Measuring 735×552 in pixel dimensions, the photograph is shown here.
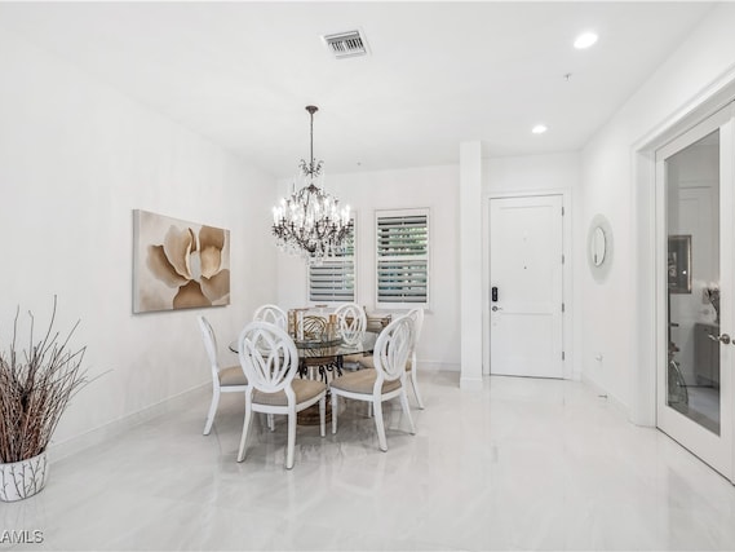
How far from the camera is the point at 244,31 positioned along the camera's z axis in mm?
2485

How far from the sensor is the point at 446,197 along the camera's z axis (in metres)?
5.43

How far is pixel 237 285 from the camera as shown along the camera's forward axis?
494 cm

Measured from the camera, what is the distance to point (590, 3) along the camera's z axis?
225 cm

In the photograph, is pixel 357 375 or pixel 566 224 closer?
pixel 357 375

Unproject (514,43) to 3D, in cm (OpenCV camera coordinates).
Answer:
(98, -154, 262)

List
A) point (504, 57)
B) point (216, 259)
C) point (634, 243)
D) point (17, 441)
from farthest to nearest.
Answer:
point (216, 259), point (634, 243), point (504, 57), point (17, 441)

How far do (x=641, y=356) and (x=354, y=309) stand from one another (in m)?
3.10

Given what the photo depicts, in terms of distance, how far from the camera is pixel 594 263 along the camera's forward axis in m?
4.25

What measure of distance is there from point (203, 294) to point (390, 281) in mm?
2505

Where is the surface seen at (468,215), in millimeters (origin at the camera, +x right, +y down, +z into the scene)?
(1137, -686, 4455)

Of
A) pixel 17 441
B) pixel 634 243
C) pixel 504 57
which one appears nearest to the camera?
pixel 17 441

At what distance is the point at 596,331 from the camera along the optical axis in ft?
14.1

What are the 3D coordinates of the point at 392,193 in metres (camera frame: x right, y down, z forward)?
(0.35, -1.18, 5.64)

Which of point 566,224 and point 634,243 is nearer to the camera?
point 634,243

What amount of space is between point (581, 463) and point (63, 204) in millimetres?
4015

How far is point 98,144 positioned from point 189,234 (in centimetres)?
113

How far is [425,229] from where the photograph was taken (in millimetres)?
5474

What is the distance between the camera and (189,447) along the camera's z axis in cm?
295

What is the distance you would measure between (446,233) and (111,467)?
435 centimetres

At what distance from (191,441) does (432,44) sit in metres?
3.37

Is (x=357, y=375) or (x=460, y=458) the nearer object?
(x=460, y=458)

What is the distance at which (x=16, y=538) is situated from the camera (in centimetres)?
192
